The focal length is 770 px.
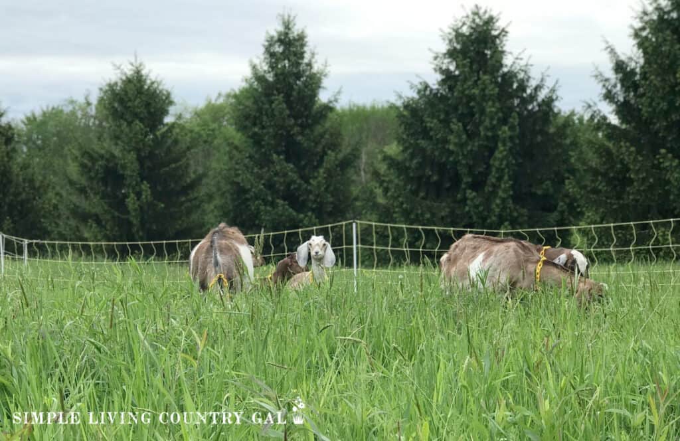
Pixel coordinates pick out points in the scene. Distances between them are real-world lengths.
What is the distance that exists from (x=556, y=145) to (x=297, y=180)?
849cm

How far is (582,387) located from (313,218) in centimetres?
2236

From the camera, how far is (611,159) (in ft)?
73.6

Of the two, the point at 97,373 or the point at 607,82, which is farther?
the point at 607,82

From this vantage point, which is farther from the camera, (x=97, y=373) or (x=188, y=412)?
(x=97, y=373)

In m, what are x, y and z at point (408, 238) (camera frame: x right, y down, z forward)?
(2.10, 0.54, 23.70)

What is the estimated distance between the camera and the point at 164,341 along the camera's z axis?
3830 millimetres

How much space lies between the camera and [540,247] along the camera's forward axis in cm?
923

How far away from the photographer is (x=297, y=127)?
26375 millimetres

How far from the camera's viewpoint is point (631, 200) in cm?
2162

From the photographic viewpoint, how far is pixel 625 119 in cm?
2297

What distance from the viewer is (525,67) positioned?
2462cm

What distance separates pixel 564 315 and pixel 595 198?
18.5 m

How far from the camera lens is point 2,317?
4.24 m

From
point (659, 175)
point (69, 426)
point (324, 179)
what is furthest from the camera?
point (324, 179)

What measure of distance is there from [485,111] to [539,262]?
17.2 metres

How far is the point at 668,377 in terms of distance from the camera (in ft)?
11.2

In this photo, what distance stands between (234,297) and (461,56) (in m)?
21.3

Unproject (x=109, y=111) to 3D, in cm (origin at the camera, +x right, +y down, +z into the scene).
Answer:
(-855, -403, 2850)

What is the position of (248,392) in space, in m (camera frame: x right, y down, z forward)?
(-0.39, 0.72, 3.22)

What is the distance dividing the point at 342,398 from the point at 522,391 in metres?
0.82

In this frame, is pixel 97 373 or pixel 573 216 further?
pixel 573 216

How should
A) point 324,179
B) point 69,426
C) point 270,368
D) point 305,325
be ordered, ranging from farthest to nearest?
point 324,179
point 305,325
point 270,368
point 69,426
